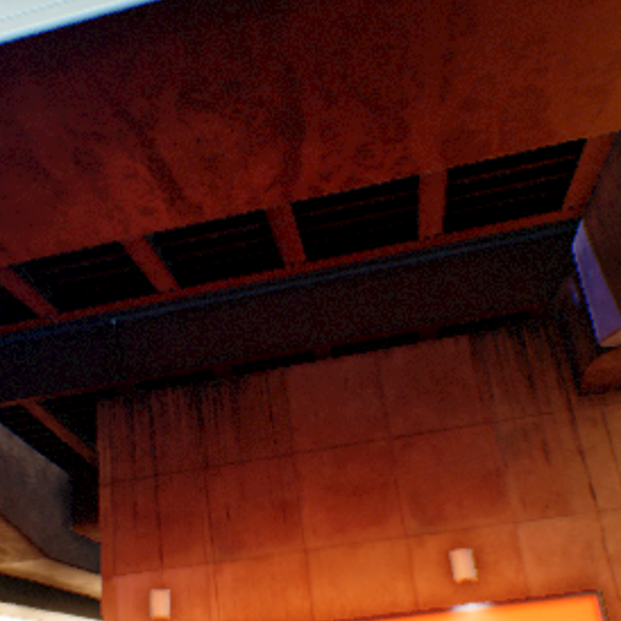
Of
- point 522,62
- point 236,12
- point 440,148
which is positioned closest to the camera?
point 236,12

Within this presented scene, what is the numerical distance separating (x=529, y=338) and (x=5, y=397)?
879 centimetres

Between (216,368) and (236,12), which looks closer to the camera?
(236,12)

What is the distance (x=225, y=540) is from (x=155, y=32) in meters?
7.77

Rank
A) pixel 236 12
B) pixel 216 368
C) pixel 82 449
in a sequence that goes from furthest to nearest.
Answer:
pixel 82 449 → pixel 216 368 → pixel 236 12

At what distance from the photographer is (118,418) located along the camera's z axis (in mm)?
11766

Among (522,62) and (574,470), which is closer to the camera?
(522,62)

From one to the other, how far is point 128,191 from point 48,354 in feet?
25.2

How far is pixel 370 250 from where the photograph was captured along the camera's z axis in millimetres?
9850

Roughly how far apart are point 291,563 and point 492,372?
4.19 metres

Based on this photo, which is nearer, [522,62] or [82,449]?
[522,62]

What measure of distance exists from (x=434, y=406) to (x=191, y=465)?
3.88 m

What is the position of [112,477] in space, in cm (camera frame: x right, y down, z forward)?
(-324, 273, 1129)

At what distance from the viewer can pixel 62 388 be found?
12.3 metres

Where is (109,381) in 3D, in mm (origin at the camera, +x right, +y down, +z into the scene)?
(-3464, 1271, 12198)

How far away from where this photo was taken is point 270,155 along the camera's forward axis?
580 cm

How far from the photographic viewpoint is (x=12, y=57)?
471 cm

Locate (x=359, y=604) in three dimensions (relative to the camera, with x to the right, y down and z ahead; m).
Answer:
(0.69, 4.21, 9.84)

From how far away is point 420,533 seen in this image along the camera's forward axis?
1022 centimetres

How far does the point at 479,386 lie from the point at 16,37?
8.33m

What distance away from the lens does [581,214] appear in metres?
9.81

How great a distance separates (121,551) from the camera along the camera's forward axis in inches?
420

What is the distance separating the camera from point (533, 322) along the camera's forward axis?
1154 cm
